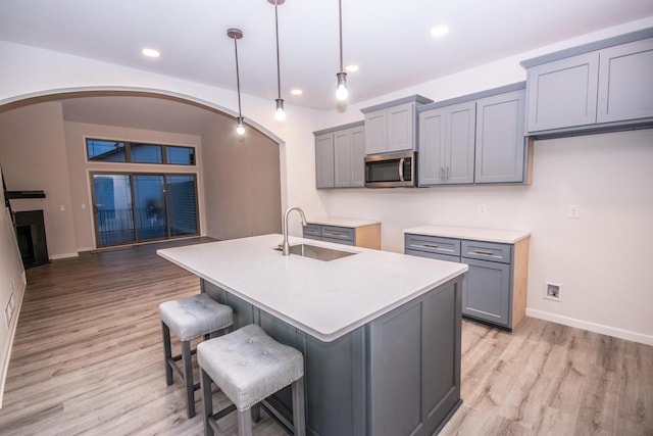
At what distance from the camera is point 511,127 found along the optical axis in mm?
2775

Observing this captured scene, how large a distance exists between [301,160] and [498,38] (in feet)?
9.46

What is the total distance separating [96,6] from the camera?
2090 mm

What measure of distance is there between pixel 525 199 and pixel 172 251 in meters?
3.35

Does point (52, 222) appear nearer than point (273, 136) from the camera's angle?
No

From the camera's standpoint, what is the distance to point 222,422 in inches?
72.5

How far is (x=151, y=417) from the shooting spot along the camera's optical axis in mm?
1879

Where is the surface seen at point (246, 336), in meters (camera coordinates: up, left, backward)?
(-0.63, 0.42, -1.58)

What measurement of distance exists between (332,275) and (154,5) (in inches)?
88.4

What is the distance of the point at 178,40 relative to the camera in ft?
8.44

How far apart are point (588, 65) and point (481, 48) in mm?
870

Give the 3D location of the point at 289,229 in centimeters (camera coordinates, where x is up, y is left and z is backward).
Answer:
(-18, 58, -467)

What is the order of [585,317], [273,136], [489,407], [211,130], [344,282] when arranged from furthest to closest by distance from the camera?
1. [211,130]
2. [273,136]
3. [585,317]
4. [489,407]
5. [344,282]

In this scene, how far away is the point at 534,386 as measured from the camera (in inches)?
80.5

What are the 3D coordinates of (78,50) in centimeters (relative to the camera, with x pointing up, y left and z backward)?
(152, 226, -271)

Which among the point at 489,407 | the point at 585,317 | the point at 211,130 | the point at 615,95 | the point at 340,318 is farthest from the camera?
the point at 211,130

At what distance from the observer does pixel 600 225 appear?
8.65 feet

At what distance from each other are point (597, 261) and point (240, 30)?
12.1 ft

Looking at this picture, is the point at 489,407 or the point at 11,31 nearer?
the point at 489,407

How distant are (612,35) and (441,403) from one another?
321 cm

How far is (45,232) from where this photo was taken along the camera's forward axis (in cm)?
607

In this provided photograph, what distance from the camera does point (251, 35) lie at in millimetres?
2516

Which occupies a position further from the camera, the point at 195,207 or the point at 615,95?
the point at 195,207
